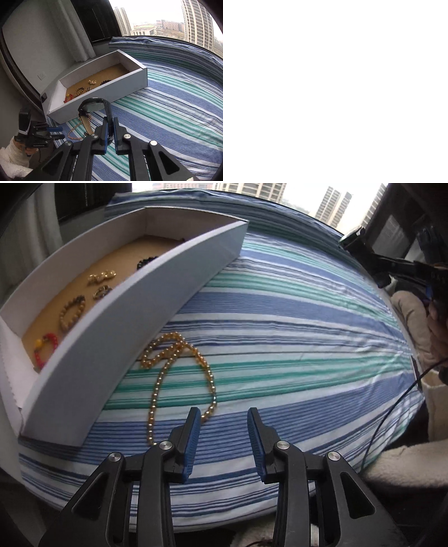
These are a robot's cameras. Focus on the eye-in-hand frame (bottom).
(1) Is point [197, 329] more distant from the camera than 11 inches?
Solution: nope
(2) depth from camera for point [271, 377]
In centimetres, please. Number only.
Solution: 20.7
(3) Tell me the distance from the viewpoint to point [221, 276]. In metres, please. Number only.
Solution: 0.290
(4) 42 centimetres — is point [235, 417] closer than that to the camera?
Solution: yep
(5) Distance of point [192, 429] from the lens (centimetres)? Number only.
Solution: 9.2
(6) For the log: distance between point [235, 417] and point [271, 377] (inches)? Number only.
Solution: 2.7
